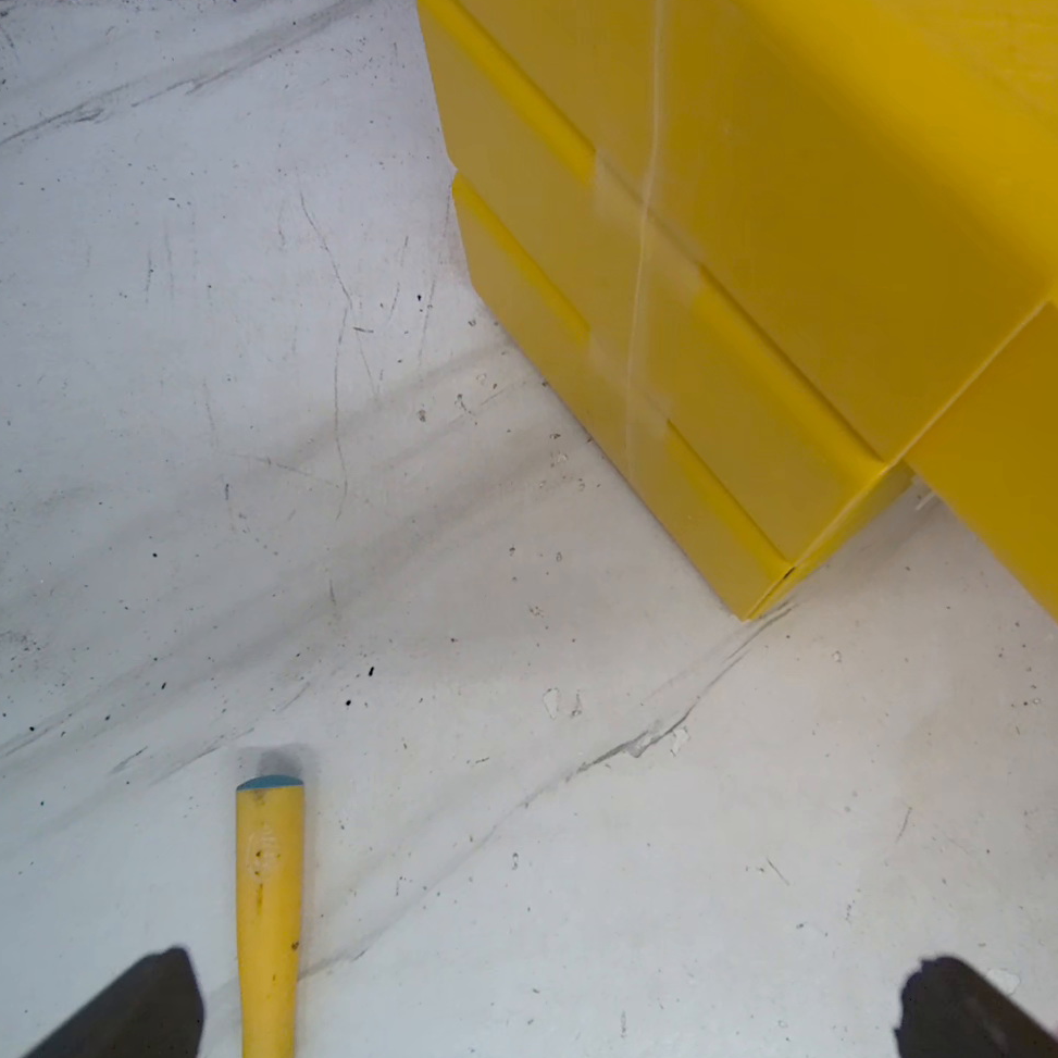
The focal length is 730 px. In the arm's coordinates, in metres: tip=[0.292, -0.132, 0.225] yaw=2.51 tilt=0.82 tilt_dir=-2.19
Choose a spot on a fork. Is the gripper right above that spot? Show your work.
Fork: pixel (265, 934)
Spot straight below the gripper: (565, 914)
Offset right in the image ≈ -0.111 m
Offset up in the image ≈ -0.006 m
Image right, in the arm's axes = (cos(yaw), sin(yaw)) = (cos(2.51), sin(2.51)) = (-0.807, 0.590)
Image up, in the arm's axes = (-sin(yaw), cos(yaw)) = (-0.590, -0.807)
Move = offset right × image right + offset up × image up = -0.111 × (-0.807, 0.590) + (-0.006) × (-0.590, -0.807) = (0.093, -0.061) m
New position = tip + move = (0.292, -0.132) + (0.093, -0.061) = (0.385, -0.193) m
Distance to move = √(0.093² + (-0.061)²) = 0.111 m
Lined up (within 0.02 m)? 0.111 ≥ 0.02, so no
